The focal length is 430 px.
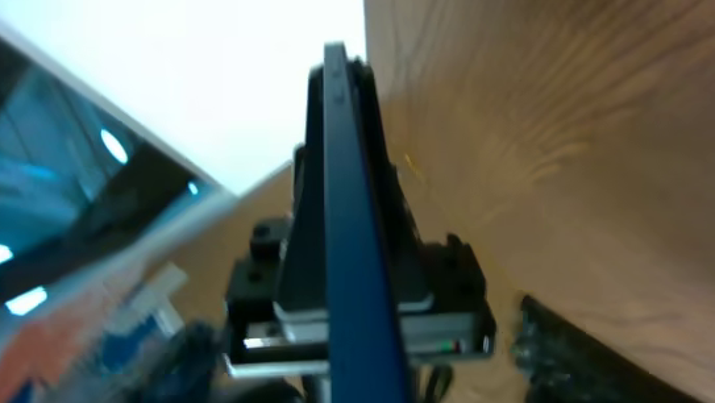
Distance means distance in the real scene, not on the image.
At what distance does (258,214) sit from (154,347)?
12.47 inches

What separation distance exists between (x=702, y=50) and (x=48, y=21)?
496 mm

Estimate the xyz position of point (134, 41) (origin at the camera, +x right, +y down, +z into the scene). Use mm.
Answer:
(-235, -169, 439)

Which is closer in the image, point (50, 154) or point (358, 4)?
point (50, 154)

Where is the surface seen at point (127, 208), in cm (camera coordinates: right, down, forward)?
(-40.2, 1.3, 73.6)

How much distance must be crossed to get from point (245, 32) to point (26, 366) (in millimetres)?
772

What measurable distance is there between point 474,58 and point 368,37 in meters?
0.277

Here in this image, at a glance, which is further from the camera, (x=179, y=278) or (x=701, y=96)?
(x=179, y=278)

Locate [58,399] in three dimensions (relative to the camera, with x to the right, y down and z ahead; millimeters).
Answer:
(-552, 366, 783)

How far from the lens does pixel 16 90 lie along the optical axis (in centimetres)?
41.8

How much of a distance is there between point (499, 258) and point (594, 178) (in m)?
0.435

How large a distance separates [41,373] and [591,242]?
3.146 feet

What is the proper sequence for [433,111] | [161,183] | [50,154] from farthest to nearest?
[161,183], [433,111], [50,154]

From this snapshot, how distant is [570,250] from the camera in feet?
1.776

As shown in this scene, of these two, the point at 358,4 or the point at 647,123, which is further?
the point at 358,4

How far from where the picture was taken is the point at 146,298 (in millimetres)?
838

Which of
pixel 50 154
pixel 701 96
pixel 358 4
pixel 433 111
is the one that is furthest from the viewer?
pixel 433 111

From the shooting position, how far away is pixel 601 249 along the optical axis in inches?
18.63

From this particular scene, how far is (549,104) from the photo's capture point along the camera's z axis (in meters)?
0.392

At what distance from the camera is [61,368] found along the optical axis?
80.2 centimetres

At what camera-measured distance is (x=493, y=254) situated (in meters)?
0.831

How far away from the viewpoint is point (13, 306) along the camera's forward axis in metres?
0.811

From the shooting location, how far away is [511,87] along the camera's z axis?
427 mm
